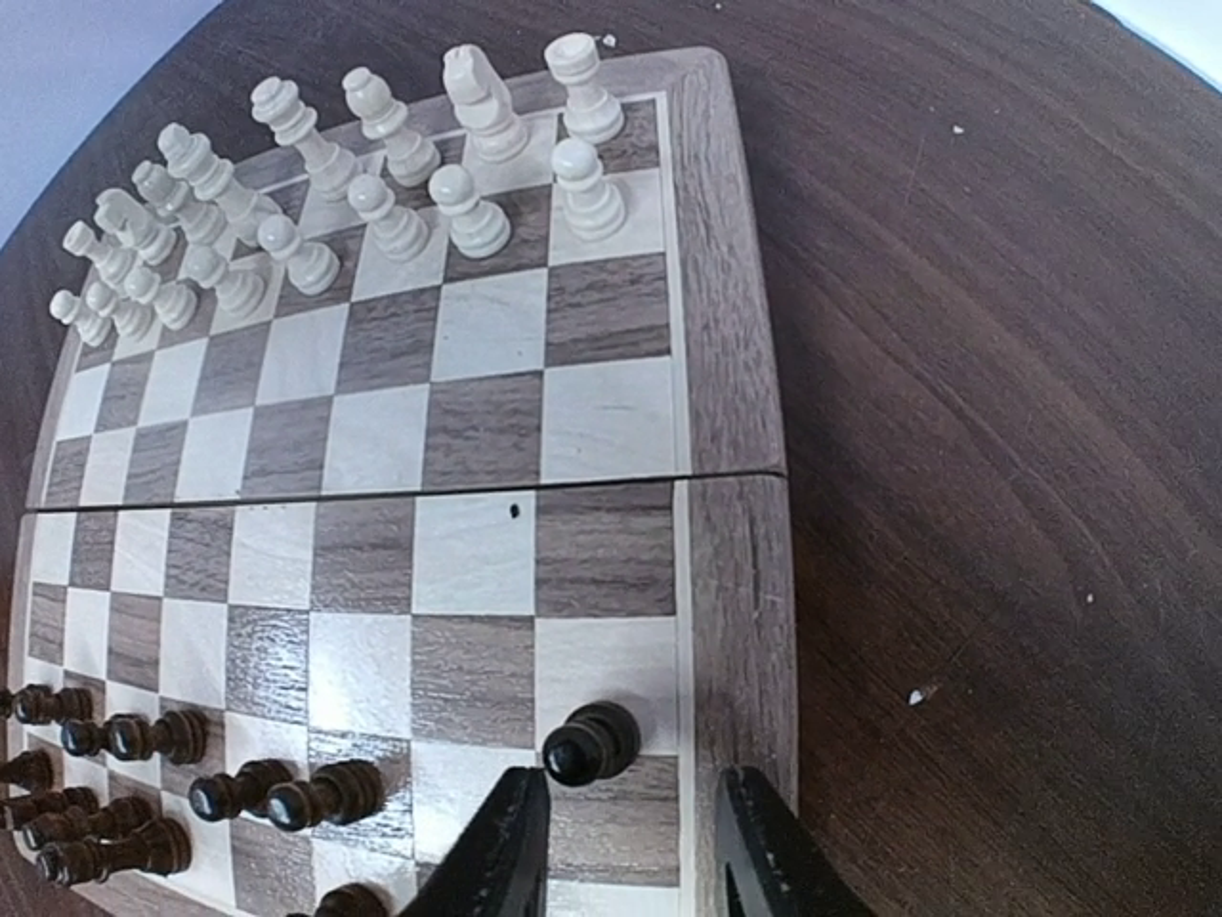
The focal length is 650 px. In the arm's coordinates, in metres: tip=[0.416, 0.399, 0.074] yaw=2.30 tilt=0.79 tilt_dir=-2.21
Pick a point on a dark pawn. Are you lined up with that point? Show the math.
Dark pawn: pixel (596, 744)
Going straight down, the gripper lands at: (662, 773)
Error right in the picture ≈ -0.008 m
Error up in the picture ≈ 0.009 m
Picture right, in the arm's axes = (cos(yaw), sin(yaw)) = (cos(2.30), sin(2.30)) = (-0.666, 0.746)
Picture up, in the arm's axes = (-sin(yaw), cos(yaw)) = (-0.746, -0.666)
Move = error right × picture right + error up × picture up = -0.008 × (-0.666, 0.746) + 0.009 × (-0.746, -0.666) = (-0.001, -0.012) m
Target = tip + move = (0.416, 0.399) + (-0.001, -0.012) = (0.415, 0.387) m
Length of the move = √((-0.001)² + (-0.012)²) = 0.012 m
Lined up (within 0.02 m)? 0.012 < 0.02, so yes
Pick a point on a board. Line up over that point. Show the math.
Board: pixel (434, 505)
Going straight down, the gripper lands at: (662, 773)
Error right in the picture ≈ -0.052 m
Error up in the picture ≈ 0.060 m
Picture right, in the arm's axes = (cos(yaw), sin(yaw)) = (cos(2.30), sin(2.30)) = (-0.666, 0.746)
Picture up, in the arm's axes = (-sin(yaw), cos(yaw)) = (-0.746, -0.666)
Move = error right × picture right + error up × picture up = -0.052 × (-0.666, 0.746) + 0.060 × (-0.746, -0.666) = (-0.010, -0.079) m
Target = tip + move = (0.416, 0.399) + (-0.010, -0.079) = (0.406, 0.320) m
Length of the move = √((-0.010)² + (-0.079)²) = 0.080 m
Lined up before moving (within 0.02 m)? 0.080 ≥ 0.02, so no
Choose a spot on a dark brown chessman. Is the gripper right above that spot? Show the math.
Dark brown chessman: pixel (340, 793)
Going straight down, the gripper lands at: (662, 773)
Error right in the picture ≈ -0.071 m
Error up in the picture ≈ -0.009 m
Picture right, in the arm's axes = (cos(yaw), sin(yaw)) = (cos(2.30), sin(2.30)) = (-0.666, 0.746)
Picture up, in the arm's axes = (-sin(yaw), cos(yaw)) = (-0.746, -0.666)
Move = error right × picture right + error up × picture up = -0.071 × (-0.666, 0.746) + (-0.009) × (-0.746, -0.666) = (0.054, -0.047) m
Target = tip + move = (0.416, 0.399) + (0.054, -0.047) = (0.470, 0.352) m
Length of the move = √(0.054² + (-0.047)²) = 0.072 m
Lined up (within 0.02 m)? 0.072 ≥ 0.02, so no
